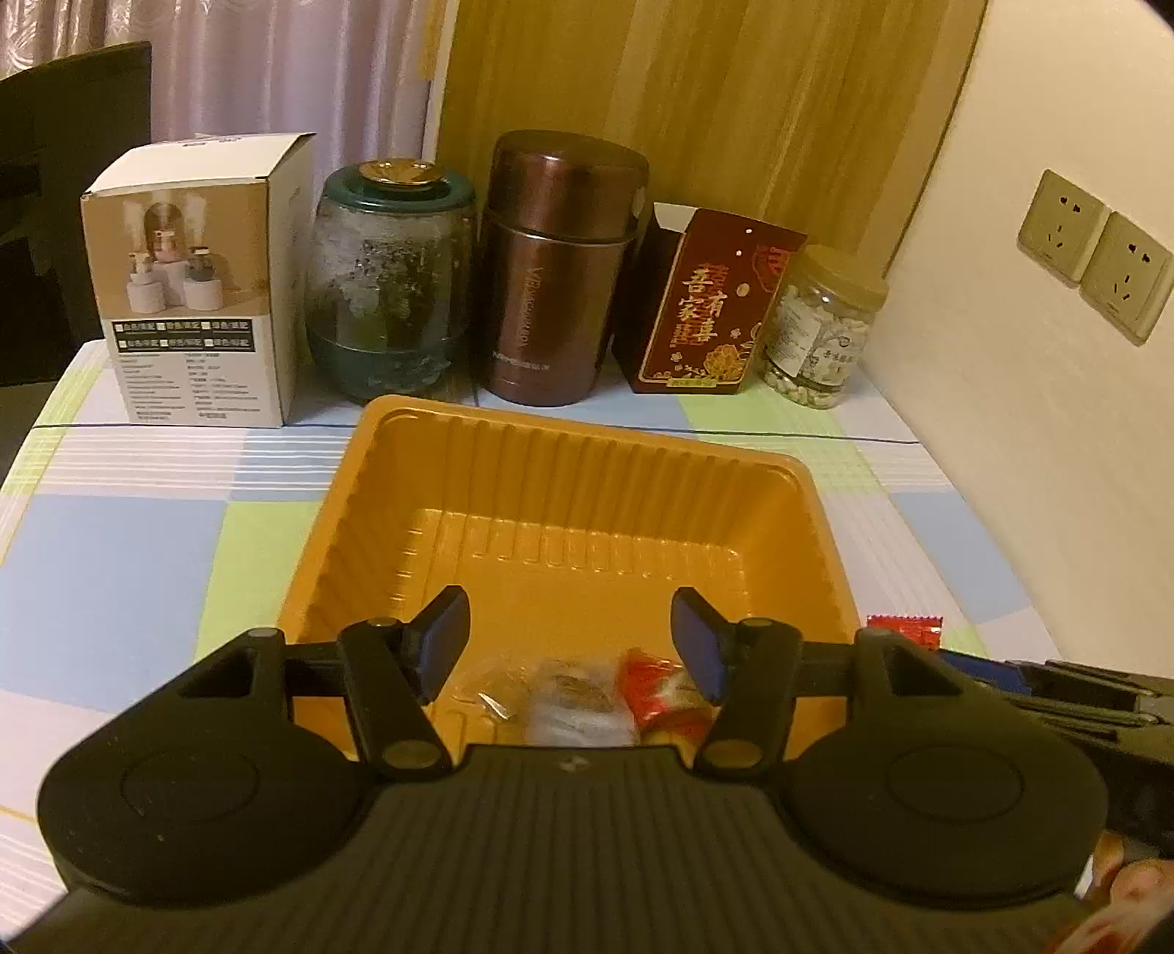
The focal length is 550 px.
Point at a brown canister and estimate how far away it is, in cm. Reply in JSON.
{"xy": [564, 200], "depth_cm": 33.0}
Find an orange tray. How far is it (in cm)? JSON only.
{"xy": [569, 531], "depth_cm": 34.5}
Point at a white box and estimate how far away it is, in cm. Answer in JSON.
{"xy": [197, 230], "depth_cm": 23.8}
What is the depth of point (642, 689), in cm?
24.2
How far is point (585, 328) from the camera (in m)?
0.403
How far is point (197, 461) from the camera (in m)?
0.312
